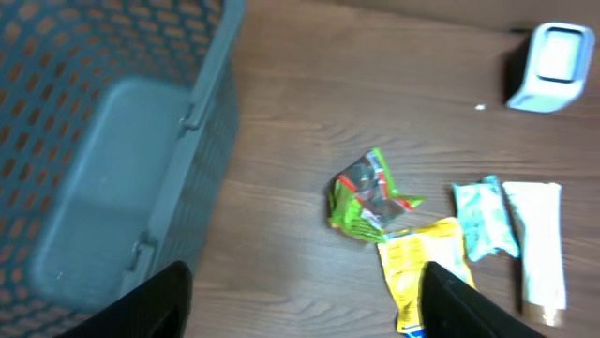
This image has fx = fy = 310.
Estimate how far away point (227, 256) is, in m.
0.474
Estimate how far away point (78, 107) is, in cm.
44.3
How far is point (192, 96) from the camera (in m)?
0.228
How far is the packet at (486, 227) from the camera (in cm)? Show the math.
Real size ~ 10.7 cm
Edges: (475, 183), (493, 252)
Apparent size = sqrt((493 - 475)**2 + (252 - 183)**2) = 71 px
Distance from the camera = focal length * real size / apparent size = 310 * 10.7 / 71 = 46.7 cm
